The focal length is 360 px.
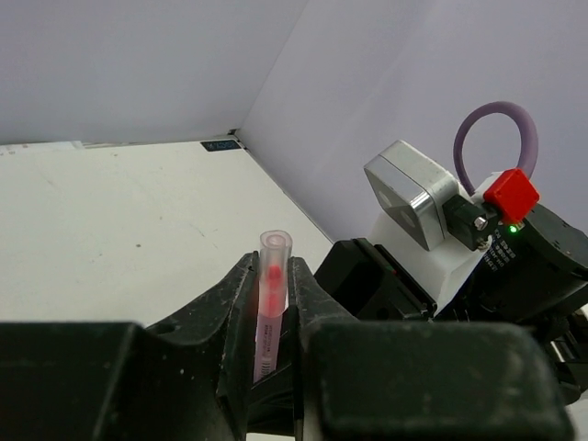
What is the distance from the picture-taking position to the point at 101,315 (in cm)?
43.7

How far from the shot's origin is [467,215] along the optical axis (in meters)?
0.146

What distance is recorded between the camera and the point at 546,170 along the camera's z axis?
59.0 cm

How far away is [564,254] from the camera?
181mm

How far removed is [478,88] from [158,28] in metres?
0.548

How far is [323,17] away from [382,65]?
6.65 inches

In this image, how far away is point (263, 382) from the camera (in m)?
0.180

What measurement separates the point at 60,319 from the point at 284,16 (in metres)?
0.689

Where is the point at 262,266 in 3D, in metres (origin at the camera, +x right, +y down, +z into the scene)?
(-0.010, 0.017, 0.146)

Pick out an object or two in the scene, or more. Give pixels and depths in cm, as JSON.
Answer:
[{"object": "pen", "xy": [269, 303], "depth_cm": 15.2}]

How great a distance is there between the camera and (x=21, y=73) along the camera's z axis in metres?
0.493

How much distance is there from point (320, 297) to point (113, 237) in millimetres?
495

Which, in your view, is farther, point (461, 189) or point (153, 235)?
point (153, 235)

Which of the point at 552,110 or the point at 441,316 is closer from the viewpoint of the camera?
the point at 441,316

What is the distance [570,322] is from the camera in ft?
0.760

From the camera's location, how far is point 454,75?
2.082 ft

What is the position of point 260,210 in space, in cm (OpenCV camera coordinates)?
(-5.5, -2.7, 74.2)

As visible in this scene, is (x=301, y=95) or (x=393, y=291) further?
(x=301, y=95)
